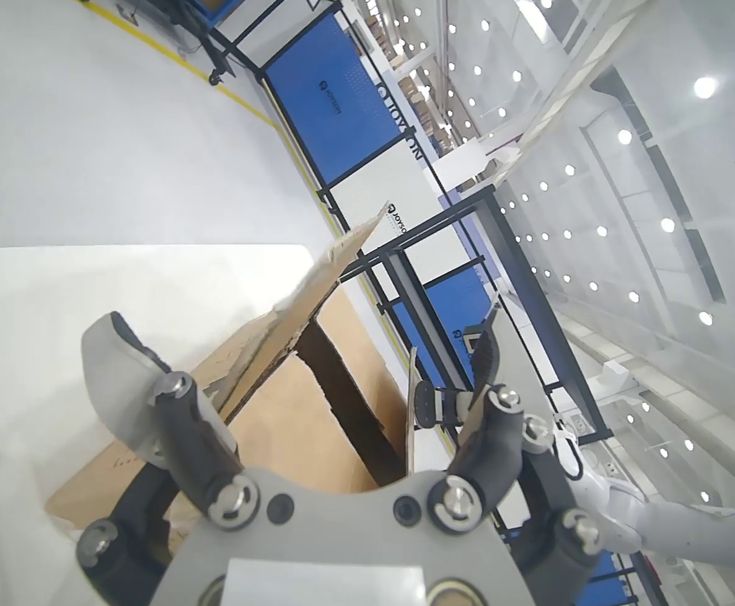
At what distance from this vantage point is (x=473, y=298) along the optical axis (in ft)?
9.837

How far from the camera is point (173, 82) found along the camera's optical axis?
1.646 meters

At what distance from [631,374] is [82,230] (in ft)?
22.820

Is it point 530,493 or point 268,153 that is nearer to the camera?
point 530,493

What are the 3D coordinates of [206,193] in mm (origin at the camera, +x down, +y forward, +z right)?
(-576, 1478, -842)

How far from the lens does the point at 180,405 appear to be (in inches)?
2.81

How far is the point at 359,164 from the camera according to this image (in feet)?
9.892

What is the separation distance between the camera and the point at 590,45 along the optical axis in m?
3.488

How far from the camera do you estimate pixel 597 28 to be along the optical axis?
10.860ft

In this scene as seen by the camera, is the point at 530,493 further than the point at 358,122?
No

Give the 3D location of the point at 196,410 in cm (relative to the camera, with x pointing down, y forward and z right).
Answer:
(2.8, 7.4, -4.5)

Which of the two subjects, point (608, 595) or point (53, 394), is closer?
point (53, 394)

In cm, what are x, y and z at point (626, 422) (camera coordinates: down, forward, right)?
(202.0, 505.8, 438.3)

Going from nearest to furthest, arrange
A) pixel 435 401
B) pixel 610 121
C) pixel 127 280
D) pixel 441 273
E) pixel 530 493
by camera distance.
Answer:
pixel 530 493
pixel 127 280
pixel 435 401
pixel 441 273
pixel 610 121

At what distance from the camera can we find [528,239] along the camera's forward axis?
20.060 ft

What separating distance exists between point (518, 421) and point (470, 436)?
13mm

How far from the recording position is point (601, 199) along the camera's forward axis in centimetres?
495.4

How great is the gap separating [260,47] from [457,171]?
129.88 inches

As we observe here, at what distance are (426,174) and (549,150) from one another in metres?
4.069

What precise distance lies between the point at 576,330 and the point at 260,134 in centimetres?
640.9

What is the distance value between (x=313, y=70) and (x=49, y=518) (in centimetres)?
381.3

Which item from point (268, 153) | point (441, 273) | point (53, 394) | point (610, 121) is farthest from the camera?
point (610, 121)

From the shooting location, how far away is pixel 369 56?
2.812 meters
